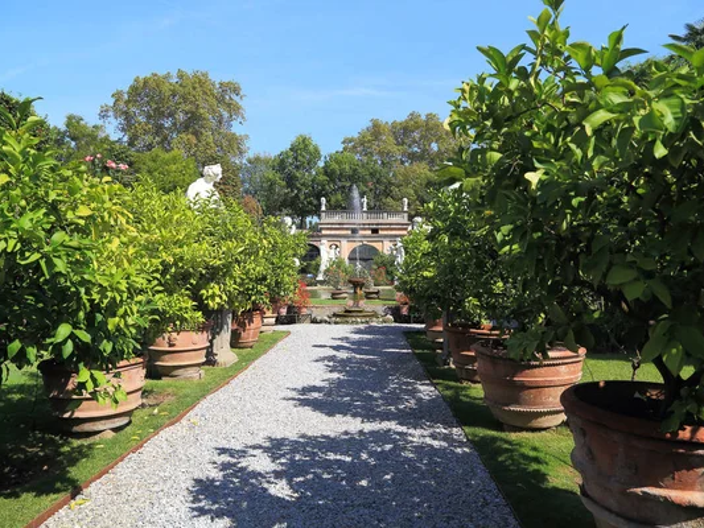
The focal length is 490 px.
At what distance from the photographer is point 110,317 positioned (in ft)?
10.1

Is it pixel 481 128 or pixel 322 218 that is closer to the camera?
pixel 481 128

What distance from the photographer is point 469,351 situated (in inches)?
271

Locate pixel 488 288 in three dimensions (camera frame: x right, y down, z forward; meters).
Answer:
(1.56, 0.28, 5.62)

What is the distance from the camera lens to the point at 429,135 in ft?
177

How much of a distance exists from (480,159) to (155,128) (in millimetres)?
42309

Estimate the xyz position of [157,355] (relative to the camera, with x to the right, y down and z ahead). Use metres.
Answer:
(-2.82, 1.33, 7.20)

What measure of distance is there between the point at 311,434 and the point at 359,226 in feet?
127

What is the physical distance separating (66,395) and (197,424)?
4.60ft

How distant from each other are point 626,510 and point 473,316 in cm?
461

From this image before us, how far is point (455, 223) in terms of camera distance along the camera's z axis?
5.71m

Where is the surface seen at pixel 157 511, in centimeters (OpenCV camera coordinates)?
(-134, 171, 343)

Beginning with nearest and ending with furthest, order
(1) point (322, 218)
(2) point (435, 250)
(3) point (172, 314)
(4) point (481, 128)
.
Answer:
(4) point (481, 128), (3) point (172, 314), (2) point (435, 250), (1) point (322, 218)

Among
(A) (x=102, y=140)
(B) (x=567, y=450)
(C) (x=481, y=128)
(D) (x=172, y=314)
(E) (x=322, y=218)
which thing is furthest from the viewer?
(E) (x=322, y=218)

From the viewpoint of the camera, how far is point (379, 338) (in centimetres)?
1249

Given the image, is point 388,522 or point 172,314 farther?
point 172,314

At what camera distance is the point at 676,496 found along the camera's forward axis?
85.0 inches

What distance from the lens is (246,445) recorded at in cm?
478

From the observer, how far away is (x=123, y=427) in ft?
16.7

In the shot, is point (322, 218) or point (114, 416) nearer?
point (114, 416)

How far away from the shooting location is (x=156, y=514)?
11.1 feet

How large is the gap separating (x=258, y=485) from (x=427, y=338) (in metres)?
7.86

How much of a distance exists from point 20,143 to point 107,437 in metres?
3.07
